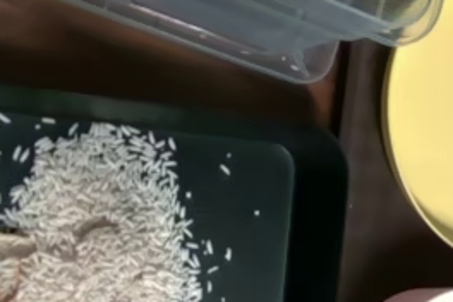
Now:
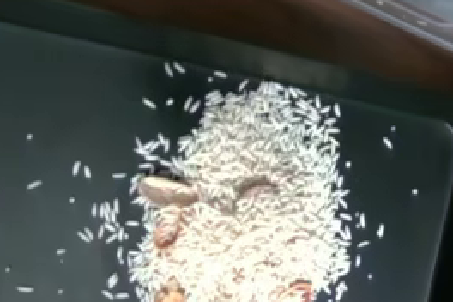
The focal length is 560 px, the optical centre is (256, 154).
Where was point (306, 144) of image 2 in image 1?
[144, 180]
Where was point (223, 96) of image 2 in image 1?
[54, 142]
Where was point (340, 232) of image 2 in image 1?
[188, 261]
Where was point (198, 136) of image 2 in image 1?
[30, 185]
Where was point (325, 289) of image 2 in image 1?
out of view
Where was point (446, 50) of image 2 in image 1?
[270, 76]
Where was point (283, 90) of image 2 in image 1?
[116, 129]
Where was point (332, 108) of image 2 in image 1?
[166, 142]
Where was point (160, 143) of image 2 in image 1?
out of view
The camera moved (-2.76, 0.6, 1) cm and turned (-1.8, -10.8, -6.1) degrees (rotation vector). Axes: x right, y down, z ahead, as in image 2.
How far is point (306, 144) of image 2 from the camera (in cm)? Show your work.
Same point in image 1: (144, 180)
Lens distortion: small
Without the rotation = (144, 180) rotated by (1.8, 10.8, 6.1) degrees = (250, 156)
Parallax in x = 250 - 306 = -56 px
Pixels from centre = 250 - 256 = -6 px
Depth = (focal length · move right - pixels from centre · move ahead) / parallax = (560 · (-2.76) - (-6) · 1) / (-56) = (-1545.6 - (-6)) / (-56) = -1539.6 / (-56) = 27.5 cm
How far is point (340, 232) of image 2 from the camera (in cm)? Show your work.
Same point in image 1: (188, 261)
Lens distortion: small
Without the rotation = (188, 261) rotated by (1.8, 10.8, 6.1) degrees = (284, 240)
Parallax in x = 284 - 340 = -56 px
Pixels from centre = 284 - 256 = 28 px
Depth = (focal length · move right - pixels from centre · move ahead) / parallax = (560 · (-2.76) - 28 · 1) / (-56) = (-1545.6 - 28) / (-56) = -1573.6 / (-56) = 28.1 cm
